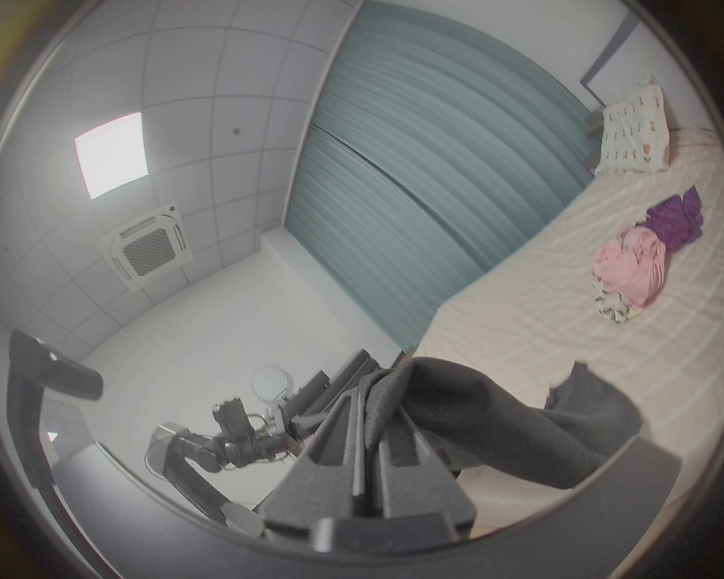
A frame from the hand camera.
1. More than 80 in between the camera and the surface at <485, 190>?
no
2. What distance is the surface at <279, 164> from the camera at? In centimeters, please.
215.1 cm, roughly.
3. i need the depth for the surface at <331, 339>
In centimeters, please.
Looks like 289.2 cm.
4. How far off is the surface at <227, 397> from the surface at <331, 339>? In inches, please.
About 65.1 in, straight-line.
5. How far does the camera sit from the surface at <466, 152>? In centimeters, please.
The camera is 126.0 cm from the surface at <466, 152>.
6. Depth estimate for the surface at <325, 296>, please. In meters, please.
It's roughly 2.854 m from the lens.
